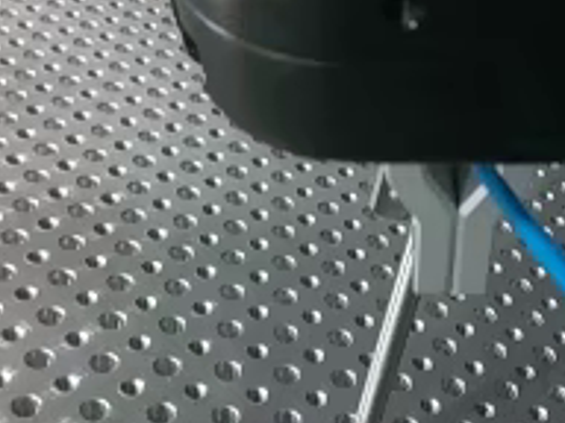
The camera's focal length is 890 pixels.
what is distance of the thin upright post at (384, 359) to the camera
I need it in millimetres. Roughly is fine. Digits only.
242
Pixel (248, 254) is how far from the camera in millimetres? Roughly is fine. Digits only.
357
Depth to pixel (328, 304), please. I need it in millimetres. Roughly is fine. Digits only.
344
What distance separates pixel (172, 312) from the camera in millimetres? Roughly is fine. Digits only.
325
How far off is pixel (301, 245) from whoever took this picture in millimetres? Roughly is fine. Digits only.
366
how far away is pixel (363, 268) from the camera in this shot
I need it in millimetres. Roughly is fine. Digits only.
358
